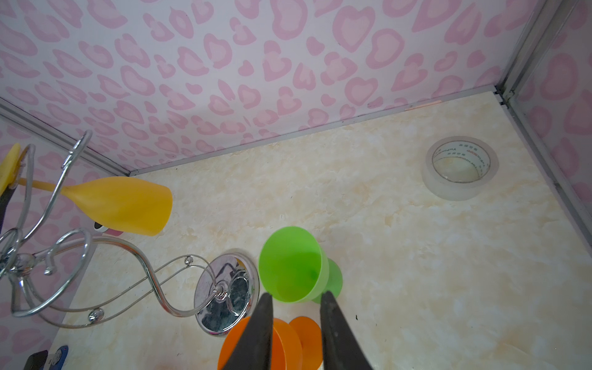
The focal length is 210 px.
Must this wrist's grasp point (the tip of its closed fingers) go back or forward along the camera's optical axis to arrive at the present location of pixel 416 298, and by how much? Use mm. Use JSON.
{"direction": "forward", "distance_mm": 229}

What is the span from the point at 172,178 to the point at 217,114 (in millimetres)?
276

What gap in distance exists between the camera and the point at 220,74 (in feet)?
1.54

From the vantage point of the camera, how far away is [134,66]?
1.521ft

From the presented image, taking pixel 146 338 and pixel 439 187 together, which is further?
pixel 146 338

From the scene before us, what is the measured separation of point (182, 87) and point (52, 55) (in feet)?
0.87

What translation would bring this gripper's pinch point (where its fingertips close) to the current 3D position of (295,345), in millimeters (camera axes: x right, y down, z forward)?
(3, 125, 149)

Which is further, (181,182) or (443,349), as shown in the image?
(181,182)

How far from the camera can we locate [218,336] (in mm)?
389

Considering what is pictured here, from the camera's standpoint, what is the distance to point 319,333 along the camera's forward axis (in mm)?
345

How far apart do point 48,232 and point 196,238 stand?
19.72 inches

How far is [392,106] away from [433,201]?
0.25 metres

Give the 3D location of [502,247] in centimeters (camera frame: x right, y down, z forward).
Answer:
(31.7, 8.7, 31.4)

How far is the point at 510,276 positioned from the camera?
0.30 meters

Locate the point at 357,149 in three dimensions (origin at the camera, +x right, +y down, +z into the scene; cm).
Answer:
(14.8, -8.1, 48.1)

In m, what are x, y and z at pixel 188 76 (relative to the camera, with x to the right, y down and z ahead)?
(-0.242, -0.237, 0.476)

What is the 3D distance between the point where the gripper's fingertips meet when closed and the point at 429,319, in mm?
323

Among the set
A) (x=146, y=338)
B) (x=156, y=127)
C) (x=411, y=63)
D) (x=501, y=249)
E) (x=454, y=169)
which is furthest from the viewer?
(x=156, y=127)

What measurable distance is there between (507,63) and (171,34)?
672 millimetres

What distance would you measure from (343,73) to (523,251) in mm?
422

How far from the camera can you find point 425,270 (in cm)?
33.5

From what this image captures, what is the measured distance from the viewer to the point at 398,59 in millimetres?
422

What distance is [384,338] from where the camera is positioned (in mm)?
315

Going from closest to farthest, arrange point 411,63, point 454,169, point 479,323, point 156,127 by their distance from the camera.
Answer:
point 479,323 → point 454,169 → point 411,63 → point 156,127

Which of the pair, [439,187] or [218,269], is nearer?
[439,187]

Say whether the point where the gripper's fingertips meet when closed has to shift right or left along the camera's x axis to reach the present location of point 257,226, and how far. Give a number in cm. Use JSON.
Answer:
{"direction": "left", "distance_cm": 8.5}

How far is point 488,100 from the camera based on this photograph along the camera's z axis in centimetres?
42.3
